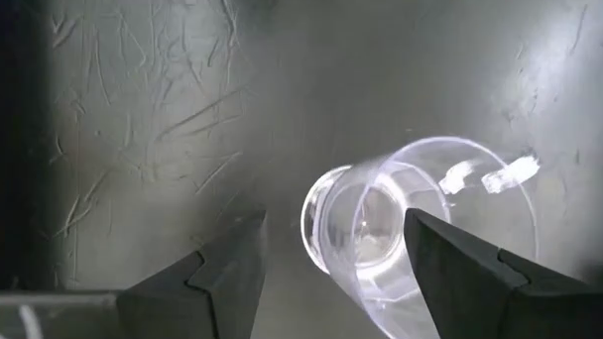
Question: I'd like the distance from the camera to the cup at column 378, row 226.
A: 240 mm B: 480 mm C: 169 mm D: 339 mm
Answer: C

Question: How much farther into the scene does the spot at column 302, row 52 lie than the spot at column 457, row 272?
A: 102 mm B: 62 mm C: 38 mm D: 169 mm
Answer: A

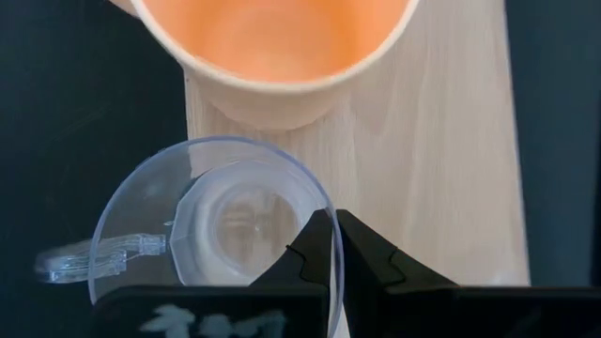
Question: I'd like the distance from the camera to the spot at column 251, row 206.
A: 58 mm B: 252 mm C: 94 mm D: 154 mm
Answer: D

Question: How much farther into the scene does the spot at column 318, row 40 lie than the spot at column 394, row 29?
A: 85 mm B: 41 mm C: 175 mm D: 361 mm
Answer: A

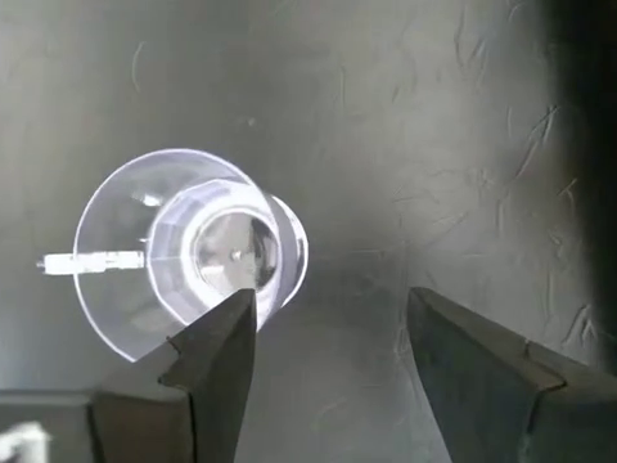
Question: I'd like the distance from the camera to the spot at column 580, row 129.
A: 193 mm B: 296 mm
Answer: A

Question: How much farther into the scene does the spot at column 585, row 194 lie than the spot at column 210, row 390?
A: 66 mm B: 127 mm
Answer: B

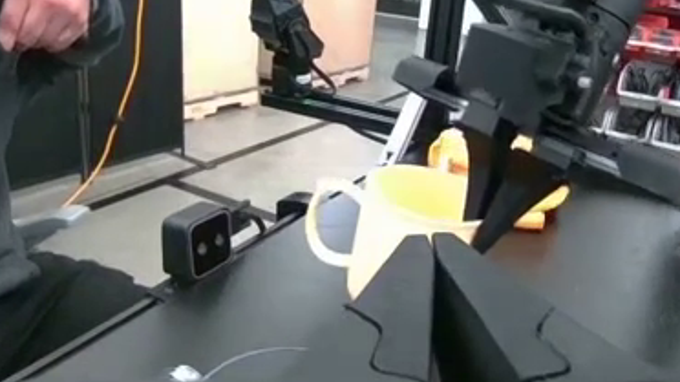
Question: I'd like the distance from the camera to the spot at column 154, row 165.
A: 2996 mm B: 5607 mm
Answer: A

